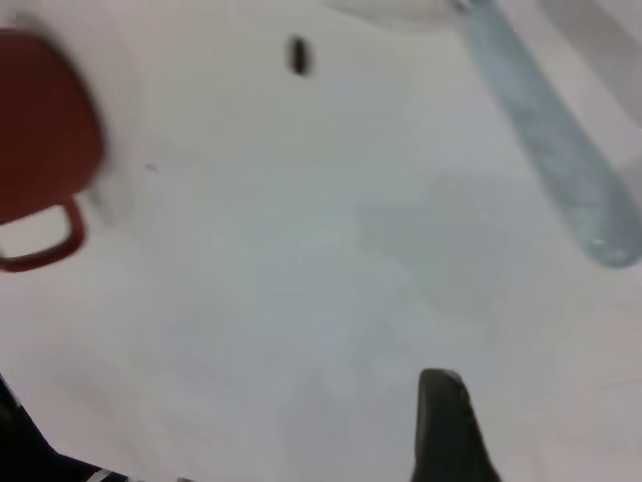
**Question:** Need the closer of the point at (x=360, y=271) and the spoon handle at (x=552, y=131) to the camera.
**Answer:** The spoon handle at (x=552, y=131)

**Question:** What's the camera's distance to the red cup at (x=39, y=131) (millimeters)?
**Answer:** ~293 mm

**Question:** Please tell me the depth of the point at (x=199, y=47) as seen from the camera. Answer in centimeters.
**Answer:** ~24.7 cm

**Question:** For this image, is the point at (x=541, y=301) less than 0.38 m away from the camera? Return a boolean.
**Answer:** True

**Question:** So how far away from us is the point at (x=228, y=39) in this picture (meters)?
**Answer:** ~0.234 m

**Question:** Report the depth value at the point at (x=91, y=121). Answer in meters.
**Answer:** ~0.314 m

